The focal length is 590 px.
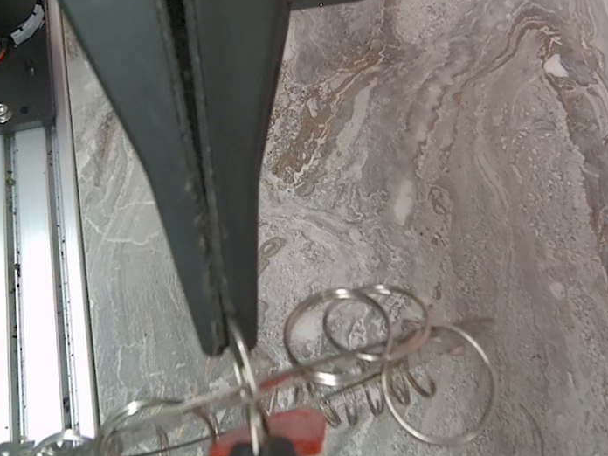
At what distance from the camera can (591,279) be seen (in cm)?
42.9

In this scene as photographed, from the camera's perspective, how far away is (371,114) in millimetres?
454

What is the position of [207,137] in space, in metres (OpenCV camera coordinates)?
(-0.017, -0.015, 0.098)

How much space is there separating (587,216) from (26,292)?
1.286 feet

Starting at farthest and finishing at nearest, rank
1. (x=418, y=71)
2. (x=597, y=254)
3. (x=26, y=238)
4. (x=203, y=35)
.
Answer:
(x=418, y=71) > (x=597, y=254) > (x=26, y=238) > (x=203, y=35)

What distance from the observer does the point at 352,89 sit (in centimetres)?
46.0

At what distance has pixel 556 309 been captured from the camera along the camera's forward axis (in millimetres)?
419

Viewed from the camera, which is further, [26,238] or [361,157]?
[361,157]

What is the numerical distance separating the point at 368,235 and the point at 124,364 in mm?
179

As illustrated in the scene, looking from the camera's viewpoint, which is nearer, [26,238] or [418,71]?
[26,238]

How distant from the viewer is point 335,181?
0.432 meters

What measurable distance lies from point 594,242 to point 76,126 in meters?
0.381

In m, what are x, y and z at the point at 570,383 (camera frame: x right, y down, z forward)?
(0.165, 0.087, 0.403)

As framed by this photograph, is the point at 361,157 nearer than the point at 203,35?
No

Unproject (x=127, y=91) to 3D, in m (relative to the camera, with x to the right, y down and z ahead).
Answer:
(-0.029, -0.022, 0.094)

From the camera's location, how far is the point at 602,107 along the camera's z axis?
47.8 cm

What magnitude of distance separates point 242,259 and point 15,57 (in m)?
0.408

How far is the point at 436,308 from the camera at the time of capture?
0.410 m

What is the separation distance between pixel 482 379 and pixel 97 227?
268 millimetres

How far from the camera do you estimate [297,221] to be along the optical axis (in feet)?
1.374

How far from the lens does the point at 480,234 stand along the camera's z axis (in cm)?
43.1

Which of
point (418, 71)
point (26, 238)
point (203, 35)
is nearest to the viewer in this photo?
point (203, 35)
